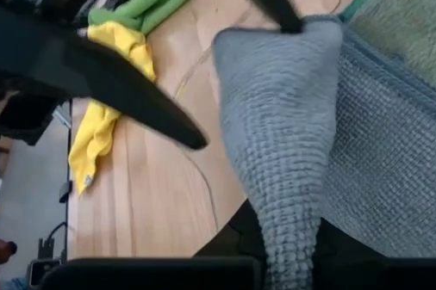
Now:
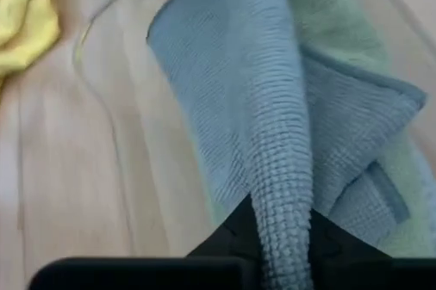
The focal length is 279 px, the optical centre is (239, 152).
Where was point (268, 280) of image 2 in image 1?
on the gripper
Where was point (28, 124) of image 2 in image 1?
[134, 162]
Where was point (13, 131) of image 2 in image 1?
[123, 168]
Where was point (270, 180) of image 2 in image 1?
moved
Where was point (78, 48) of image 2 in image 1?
[171, 89]
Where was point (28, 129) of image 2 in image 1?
[135, 167]
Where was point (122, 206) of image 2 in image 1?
hidden
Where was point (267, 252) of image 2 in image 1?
on the gripper
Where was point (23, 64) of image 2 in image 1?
hidden
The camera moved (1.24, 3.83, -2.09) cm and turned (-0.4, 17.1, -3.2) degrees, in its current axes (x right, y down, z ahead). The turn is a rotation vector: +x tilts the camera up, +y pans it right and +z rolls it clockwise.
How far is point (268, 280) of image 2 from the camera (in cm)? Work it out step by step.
Match in image 1: it moves with the camera, so can't triangulate
Estimated depth ≈ 7.0 cm
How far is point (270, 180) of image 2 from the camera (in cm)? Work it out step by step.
Match in image 1: it moved, so can't triangulate
Estimated depth ≈ 8.2 cm
